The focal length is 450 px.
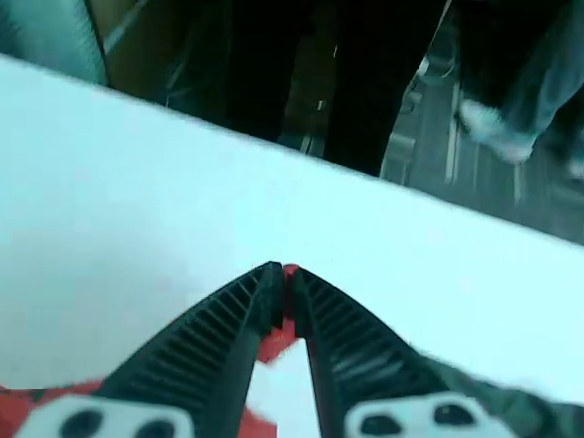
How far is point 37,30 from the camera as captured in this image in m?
1.038

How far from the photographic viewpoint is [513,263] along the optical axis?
1.385 feet

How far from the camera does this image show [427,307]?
1.272ft

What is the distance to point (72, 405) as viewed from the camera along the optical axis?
3.04 inches

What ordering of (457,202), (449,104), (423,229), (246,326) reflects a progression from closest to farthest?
(246,326), (423,229), (457,202), (449,104)

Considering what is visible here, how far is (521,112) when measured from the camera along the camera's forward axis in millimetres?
1399

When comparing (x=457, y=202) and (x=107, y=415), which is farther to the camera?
(x=457, y=202)

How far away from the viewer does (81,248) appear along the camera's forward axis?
1.221 feet

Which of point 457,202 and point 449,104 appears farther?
point 449,104

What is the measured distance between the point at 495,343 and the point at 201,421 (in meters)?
0.363

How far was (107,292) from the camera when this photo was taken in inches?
14.07

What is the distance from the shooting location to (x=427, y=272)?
40.5cm

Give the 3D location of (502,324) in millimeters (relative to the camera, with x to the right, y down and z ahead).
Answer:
(183, 92, 389)

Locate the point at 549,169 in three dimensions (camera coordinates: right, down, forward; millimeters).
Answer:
(850, -163, 1463)

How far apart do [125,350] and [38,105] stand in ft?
0.840

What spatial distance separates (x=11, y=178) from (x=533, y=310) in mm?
471

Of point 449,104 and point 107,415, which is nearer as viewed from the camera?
point 107,415

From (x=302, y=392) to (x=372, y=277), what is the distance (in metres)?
0.115

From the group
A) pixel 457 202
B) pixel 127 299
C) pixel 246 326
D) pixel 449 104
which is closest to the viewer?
pixel 246 326

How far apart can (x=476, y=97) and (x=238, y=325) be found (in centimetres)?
170.0

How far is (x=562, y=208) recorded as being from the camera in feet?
4.529

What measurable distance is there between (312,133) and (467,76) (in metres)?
0.705

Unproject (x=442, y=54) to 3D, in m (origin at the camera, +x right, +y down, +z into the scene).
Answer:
(0.582, -0.636, 1.722)
